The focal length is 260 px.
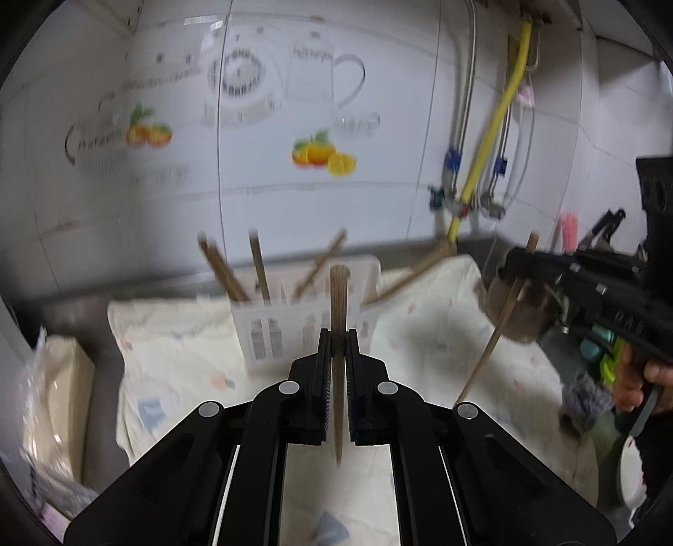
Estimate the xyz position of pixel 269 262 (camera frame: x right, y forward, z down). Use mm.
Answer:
(-108, 394, -14)

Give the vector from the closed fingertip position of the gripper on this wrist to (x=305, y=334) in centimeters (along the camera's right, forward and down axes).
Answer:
(-4.0, 17.2, 4.1)

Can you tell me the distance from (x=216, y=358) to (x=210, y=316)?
0.213ft

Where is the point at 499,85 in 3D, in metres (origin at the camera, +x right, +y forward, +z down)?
(0.348, 0.368, -0.403)

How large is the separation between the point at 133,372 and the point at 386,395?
39.2 centimetres

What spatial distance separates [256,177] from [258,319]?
7.32 inches

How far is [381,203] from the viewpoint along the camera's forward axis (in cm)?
42.5

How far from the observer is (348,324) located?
32.3cm

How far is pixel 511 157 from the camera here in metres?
0.496

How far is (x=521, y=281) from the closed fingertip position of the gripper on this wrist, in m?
0.126

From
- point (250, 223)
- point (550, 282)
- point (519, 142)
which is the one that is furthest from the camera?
point (519, 142)

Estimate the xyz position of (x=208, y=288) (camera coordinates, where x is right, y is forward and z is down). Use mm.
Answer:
(-187, 339, 25)

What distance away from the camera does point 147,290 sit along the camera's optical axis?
0.972 feet

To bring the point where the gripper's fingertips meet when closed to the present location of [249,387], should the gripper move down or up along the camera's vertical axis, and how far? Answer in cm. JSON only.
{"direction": "down", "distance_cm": 12.5}

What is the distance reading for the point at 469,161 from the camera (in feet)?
1.466

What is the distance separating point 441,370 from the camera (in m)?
0.370

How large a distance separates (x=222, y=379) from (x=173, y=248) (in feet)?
0.653

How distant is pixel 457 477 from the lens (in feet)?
0.155

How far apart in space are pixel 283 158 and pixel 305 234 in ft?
0.412

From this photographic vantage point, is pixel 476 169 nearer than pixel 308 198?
No

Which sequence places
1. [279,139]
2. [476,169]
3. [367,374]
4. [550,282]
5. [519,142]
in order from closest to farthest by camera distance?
[367,374], [550,282], [279,139], [476,169], [519,142]

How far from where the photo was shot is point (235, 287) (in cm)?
23.3

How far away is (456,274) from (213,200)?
508mm

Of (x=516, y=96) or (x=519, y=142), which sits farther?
(x=519, y=142)

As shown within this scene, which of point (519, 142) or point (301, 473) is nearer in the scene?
point (301, 473)

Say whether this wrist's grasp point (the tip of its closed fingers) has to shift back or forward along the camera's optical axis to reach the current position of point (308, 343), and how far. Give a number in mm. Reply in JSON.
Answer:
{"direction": "forward", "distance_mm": 186}

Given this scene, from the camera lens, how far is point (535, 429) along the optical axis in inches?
10.13
